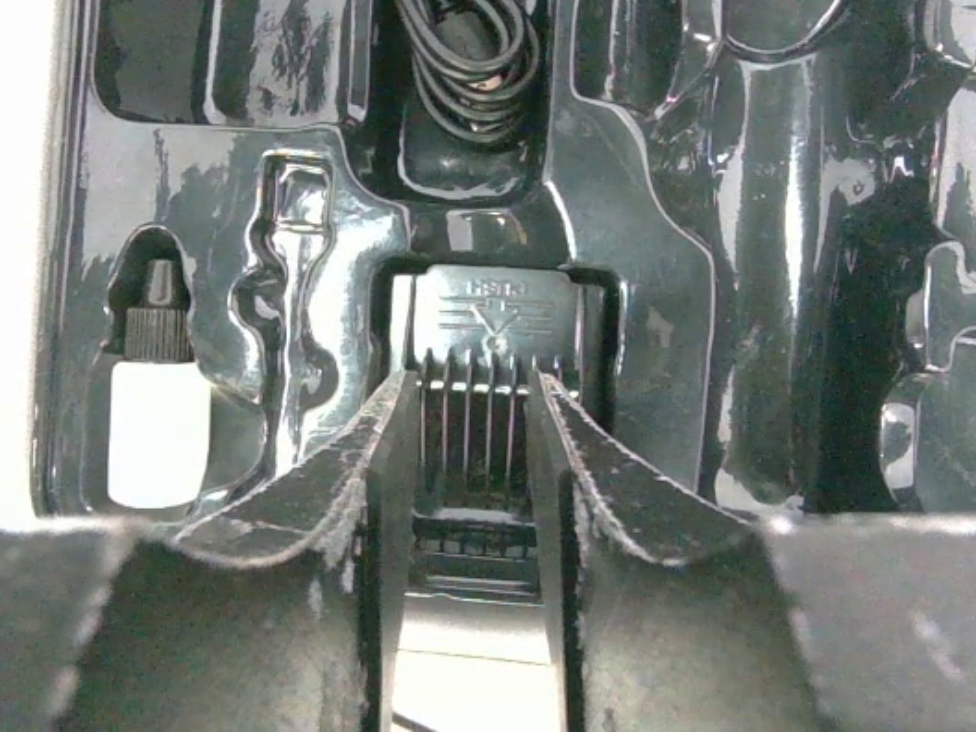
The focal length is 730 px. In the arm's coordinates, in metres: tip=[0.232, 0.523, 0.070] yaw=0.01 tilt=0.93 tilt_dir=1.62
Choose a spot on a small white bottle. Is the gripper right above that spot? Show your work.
Small white bottle: at (159, 422)
Where the gripper would land: (474, 389)
Gap right in the image ≈ -0.067 m
Gap up in the image ≈ -0.006 m
Image right, in the arm's axes = (cos(yaw), sin(yaw)) = (cos(0.01), sin(0.01)) = (1.000, 0.010)
Image up, in the arm's axes = (-sin(yaw), cos(yaw)) = (-0.010, 1.000)
Move = gap right · image right + gap up · image up = -0.067 · (1.000, 0.010) + (-0.006) · (-0.010, 1.000) = (-0.067, -0.007) m
Goal = tip + move = (0.232, 0.523) + (-0.067, -0.007) = (0.165, 0.516) m
Length of the move = √((-0.067)² + (-0.007)²) = 0.067 m
Lined up (within 0.02 m)? 0.067 ≥ 0.02, so no
